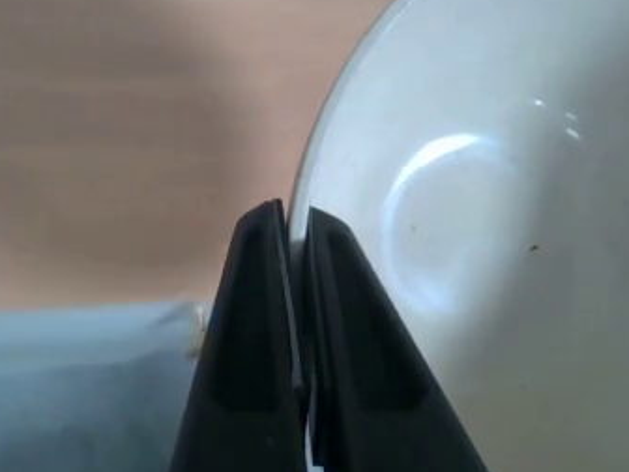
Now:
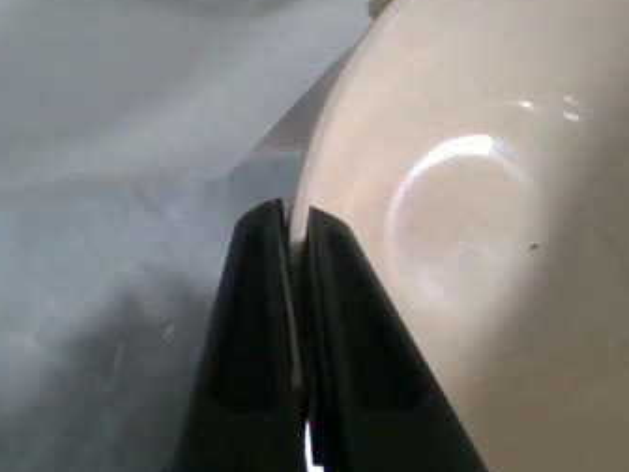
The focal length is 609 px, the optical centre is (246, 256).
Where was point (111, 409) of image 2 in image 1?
out of view
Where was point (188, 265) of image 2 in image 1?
[93, 420]
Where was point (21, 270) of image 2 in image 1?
out of view
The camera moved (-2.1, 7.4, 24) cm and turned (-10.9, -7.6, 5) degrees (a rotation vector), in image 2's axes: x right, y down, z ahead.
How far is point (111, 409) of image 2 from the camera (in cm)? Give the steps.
In image 1: out of view, so can't triangulate
Estimated depth ≈ 72.5 cm
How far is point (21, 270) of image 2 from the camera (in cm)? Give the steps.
In image 1: out of view, so can't triangulate
Estimated depth ≈ 70.6 cm
